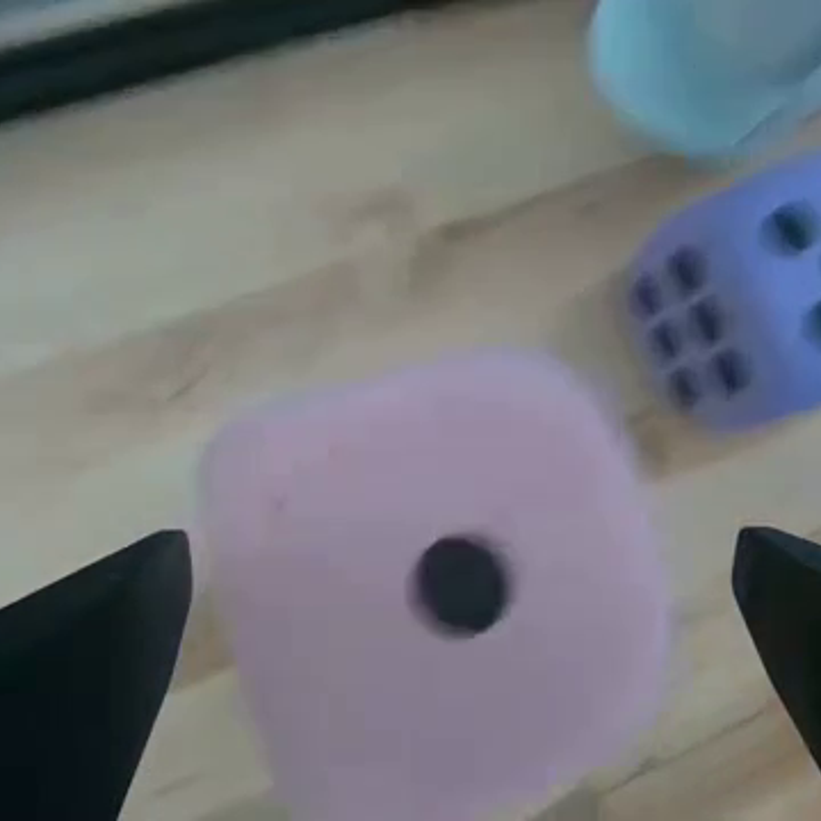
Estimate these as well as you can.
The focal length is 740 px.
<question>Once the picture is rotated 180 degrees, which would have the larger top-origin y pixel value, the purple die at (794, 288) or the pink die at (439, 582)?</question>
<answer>The purple die.</answer>
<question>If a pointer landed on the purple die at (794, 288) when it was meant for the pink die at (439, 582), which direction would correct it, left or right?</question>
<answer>Left.</answer>
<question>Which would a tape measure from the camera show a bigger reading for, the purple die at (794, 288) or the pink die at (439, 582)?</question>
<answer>The purple die.</answer>
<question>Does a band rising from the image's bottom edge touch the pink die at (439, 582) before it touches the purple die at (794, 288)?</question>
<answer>Yes.</answer>
